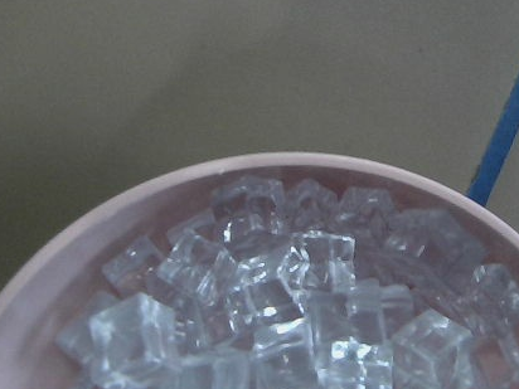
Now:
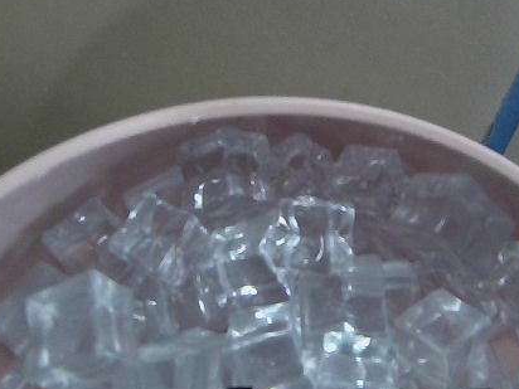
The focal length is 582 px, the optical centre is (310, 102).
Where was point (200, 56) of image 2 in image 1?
[227, 115]
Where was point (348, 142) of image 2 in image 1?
[349, 185]
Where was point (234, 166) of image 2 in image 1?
[255, 207]
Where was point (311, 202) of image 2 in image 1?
[318, 234]
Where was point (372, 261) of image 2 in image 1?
[371, 284]
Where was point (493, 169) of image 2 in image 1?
[452, 203]
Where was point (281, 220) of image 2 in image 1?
[293, 250]
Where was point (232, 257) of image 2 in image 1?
[255, 281]
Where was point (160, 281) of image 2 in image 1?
[197, 302]
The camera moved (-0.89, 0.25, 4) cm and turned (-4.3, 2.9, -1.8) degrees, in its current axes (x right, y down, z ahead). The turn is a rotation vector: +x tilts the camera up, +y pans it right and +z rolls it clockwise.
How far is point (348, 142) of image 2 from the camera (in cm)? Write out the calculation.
Same point in image 1: (349, 185)
Lens distortion: small
Corrected for the turn = (349, 185) rotated by (4.3, -2.9, 1.8) degrees = (317, 141)
Parallax in x = 317 − 348 = -31 px
Pixels from centre = 317 − 310 = 7 px
Depth = (focal length × move right − pixels from centre × move ahead) ÷ parallax = (582 × (-0.89) − 7 × 4) ÷ (-31) = (-517.98 − 28) ÷ (-31) = -545.98 ÷ (-31) = 17.6 cm
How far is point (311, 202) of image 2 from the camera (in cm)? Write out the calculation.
Same point in image 1: (318, 234)
Lens distortion: small
Corrected for the turn = (318, 234) rotated by (4.3, -2.9, 1.8) degrees = (285, 189)
Parallax in x = 285 − 311 = -26 px
Pixels from centre = 285 − 310 = -25 px
Depth = (focal length × move right − pixels from centre × move ahead) ÷ parallax = (582 × (-0.89) − (-25) × 4) ÷ (-26) = (-517.98 − (-100)) ÷ (-26) = -417.98 ÷ (-26) = 16.1 cm
